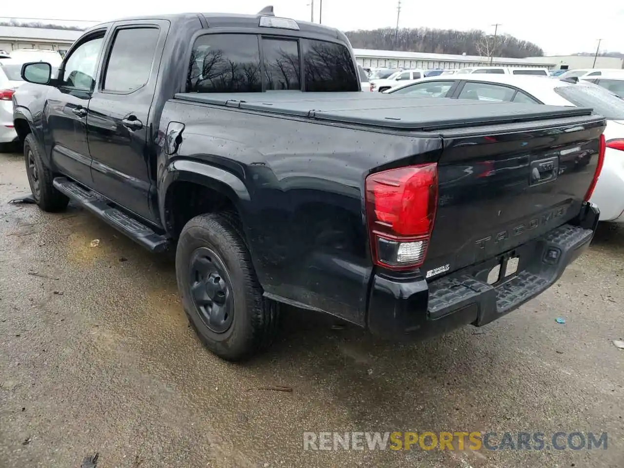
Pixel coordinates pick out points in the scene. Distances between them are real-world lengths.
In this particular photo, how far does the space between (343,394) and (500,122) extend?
1687mm

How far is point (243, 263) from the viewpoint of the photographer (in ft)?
8.41

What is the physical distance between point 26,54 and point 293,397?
1213cm

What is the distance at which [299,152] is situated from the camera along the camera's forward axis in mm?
2145

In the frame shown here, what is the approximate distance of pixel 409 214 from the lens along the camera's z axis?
1.84m

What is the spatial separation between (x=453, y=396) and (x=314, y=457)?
935 mm

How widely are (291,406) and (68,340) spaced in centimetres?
164

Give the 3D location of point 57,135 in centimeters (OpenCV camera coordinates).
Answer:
(-250, -97, 459)

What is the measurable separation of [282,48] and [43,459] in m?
3.11

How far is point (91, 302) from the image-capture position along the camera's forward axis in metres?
3.64

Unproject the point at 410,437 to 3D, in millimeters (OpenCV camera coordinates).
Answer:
(504, 1044, 2393)

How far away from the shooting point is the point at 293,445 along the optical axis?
231 centimetres

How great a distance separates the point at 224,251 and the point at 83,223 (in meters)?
3.47

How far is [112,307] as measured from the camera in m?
3.57

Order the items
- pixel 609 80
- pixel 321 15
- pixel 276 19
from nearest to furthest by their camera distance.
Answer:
pixel 276 19 → pixel 609 80 → pixel 321 15

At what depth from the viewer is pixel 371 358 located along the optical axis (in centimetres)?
303

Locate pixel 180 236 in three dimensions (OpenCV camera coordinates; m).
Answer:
(-0.84, 0.02, 2.99)

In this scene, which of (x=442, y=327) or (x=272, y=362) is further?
(x=272, y=362)

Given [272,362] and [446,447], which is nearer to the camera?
[446,447]

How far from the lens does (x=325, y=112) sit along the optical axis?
2143 millimetres

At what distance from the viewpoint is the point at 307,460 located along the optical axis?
7.31 ft

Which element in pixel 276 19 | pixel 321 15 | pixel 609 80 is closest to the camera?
pixel 276 19

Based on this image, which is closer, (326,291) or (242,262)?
(326,291)
